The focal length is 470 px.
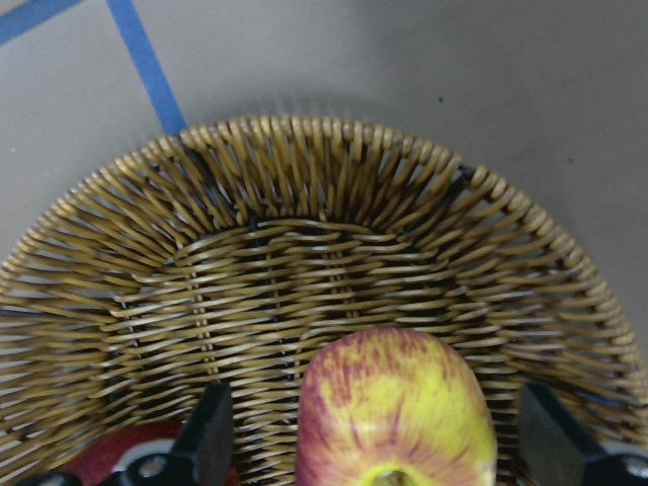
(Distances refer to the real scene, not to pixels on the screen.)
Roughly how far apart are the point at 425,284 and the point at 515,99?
0.268 feet

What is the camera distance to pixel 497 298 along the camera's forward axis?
0.615ft

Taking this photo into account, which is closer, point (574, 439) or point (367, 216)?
point (574, 439)

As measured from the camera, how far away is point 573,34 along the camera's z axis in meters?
0.180

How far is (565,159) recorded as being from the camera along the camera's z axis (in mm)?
189

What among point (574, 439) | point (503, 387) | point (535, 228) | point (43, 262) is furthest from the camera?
point (503, 387)

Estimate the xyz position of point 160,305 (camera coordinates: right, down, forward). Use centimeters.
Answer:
(-7.4, 2.7, 20.4)

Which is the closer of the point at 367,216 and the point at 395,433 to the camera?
the point at 395,433

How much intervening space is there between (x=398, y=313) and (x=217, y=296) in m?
0.078

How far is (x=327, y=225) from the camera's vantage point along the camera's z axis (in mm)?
191

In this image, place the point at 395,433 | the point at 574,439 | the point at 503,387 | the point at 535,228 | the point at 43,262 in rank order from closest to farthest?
1. the point at 574,439
2. the point at 395,433
3. the point at 535,228
4. the point at 43,262
5. the point at 503,387

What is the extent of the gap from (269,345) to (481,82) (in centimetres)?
14.0

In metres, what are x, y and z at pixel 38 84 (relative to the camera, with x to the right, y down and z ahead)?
(-0.125, -0.068, 0.201)

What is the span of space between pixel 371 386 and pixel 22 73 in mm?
193

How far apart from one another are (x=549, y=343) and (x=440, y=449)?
0.238ft

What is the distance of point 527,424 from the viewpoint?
0.136 meters

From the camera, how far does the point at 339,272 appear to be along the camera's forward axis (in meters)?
0.197

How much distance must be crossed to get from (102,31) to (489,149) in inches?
6.51

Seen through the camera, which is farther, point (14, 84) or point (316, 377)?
point (14, 84)

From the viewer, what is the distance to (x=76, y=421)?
8.16 inches

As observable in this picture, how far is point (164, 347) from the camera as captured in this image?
0.688ft

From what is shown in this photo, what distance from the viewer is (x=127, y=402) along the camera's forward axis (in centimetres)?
21.3

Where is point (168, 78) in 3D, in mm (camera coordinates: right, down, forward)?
(-68, -68, 196)
